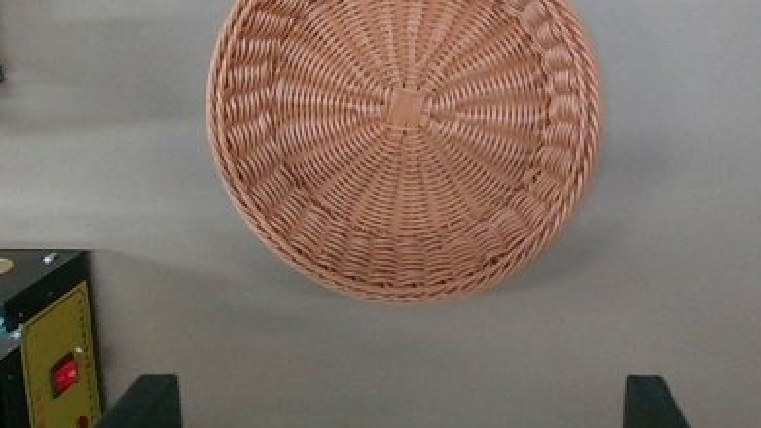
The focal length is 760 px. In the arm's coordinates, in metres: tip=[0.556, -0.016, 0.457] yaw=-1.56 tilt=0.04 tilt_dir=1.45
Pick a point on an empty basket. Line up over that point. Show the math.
Empty basket: at (405, 104)
Spot straight below the gripper: (467, 123)
Gap right in the image ≈ -0.050 m
Gap up in the image ≈ 0.016 m
Image right, in the arm's axes = (cos(yaw), sin(yaw)) = (cos(-1.56), sin(-1.56)) = (0.011, -1.000)
Image up, in the arm's axes = (-sin(yaw), cos(yaw)) = (1.000, 0.011)
Move = gap right * image right + gap up * image up = -0.050 * (0.011, -1.000) + 0.016 * (1.000, 0.011) = (0.015, 0.050) m
Goal = tip + move = (0.556, -0.016) + (0.015, 0.050) = (0.571, 0.034) m
Length of the move = sqrt(0.015^2 + 0.050^2) = 0.052 m
Lined up before moving (within 0.02 m)? 0.052 >= 0.02, so no
